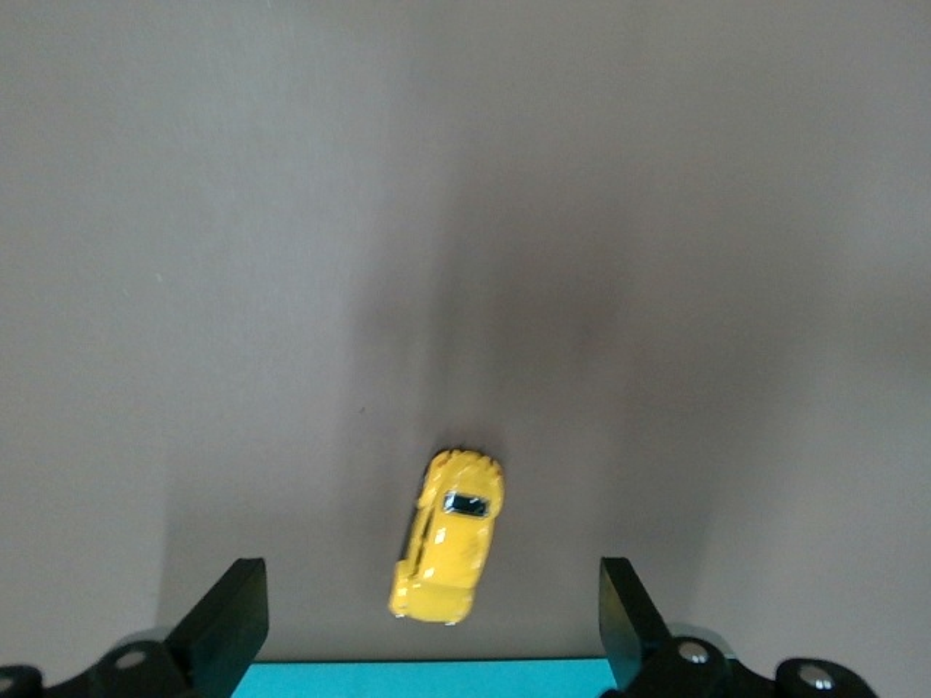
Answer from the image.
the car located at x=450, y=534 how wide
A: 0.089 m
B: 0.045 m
B: 0.045 m
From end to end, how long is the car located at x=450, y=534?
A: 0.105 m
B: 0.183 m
A: 0.105 m
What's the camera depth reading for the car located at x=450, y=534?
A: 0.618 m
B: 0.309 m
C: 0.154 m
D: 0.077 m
B: 0.309 m
